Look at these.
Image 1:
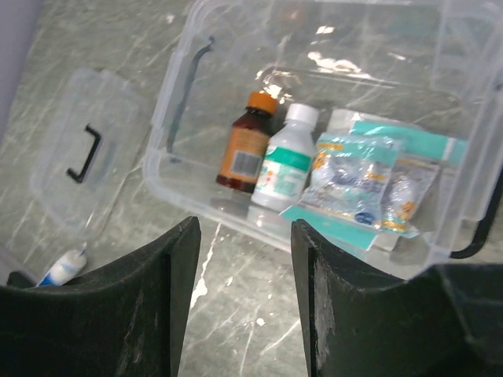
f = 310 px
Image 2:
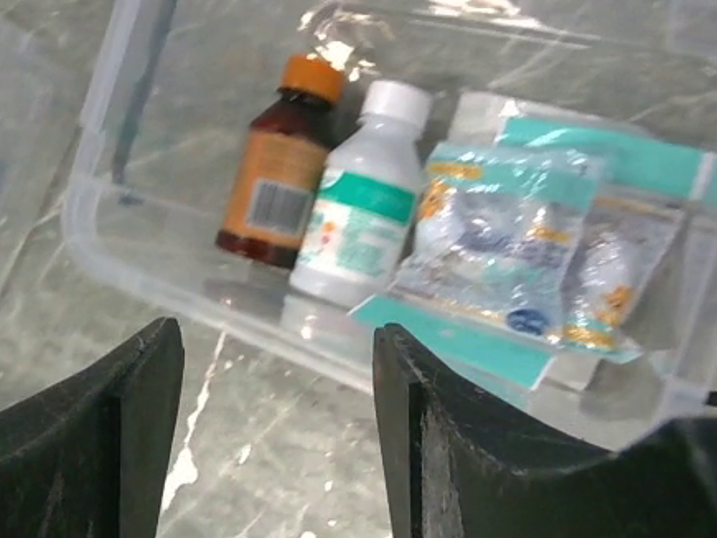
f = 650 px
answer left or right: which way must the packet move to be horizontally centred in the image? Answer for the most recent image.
left
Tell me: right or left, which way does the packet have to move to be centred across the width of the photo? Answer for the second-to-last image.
left
